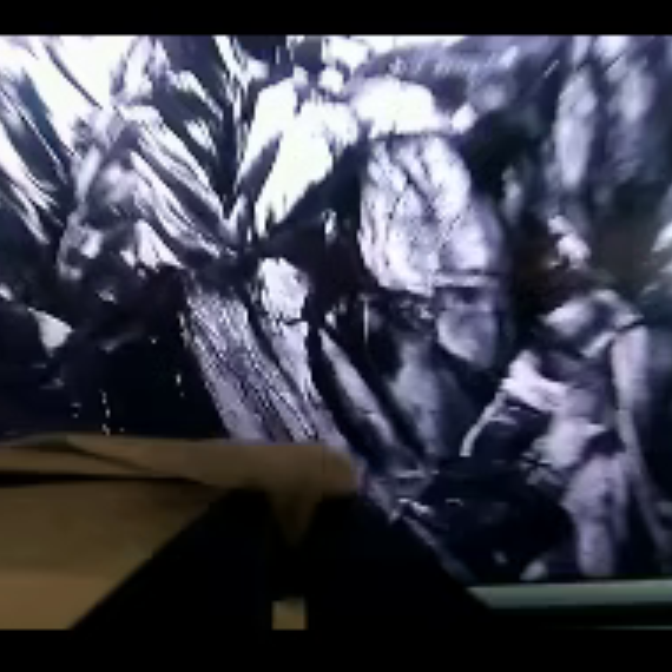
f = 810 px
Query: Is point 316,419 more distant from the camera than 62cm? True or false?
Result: false
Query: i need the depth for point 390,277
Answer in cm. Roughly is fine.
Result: 42cm from the camera.
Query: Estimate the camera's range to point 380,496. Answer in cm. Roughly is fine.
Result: Maybe 43cm.
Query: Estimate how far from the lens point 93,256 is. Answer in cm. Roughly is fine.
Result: About 42cm.
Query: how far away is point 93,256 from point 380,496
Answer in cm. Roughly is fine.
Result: The distance is about 20cm.
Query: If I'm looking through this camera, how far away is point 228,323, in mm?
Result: Depth: 422mm.
